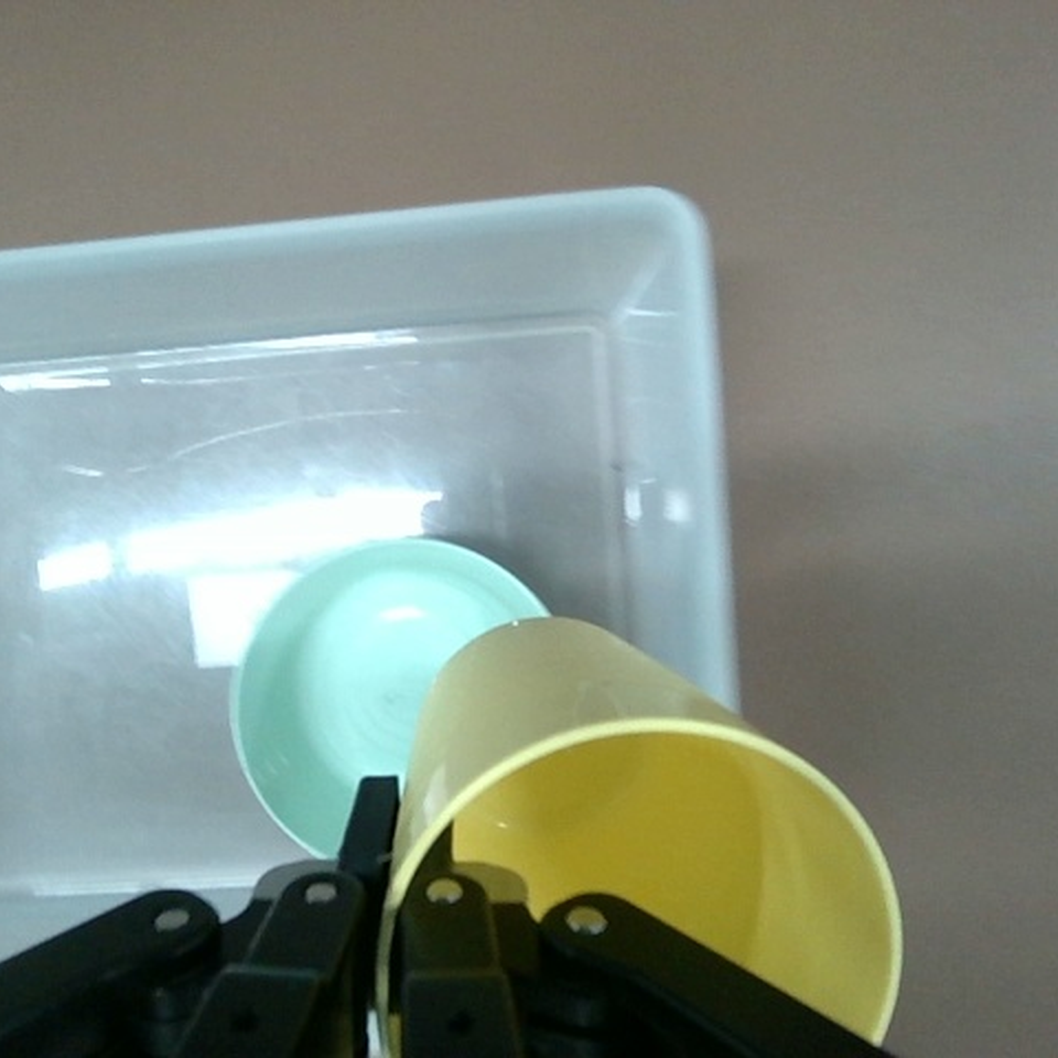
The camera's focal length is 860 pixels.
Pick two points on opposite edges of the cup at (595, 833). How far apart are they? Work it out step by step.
Physical span ≈ 7.0 cm
Edge pixels: (396, 838), (868, 827)
Span in pixels = √((868 - 396)² + (838 - 827)²) = 472 px
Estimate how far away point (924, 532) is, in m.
0.33
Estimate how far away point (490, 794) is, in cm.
21.5
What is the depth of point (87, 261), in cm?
25.2
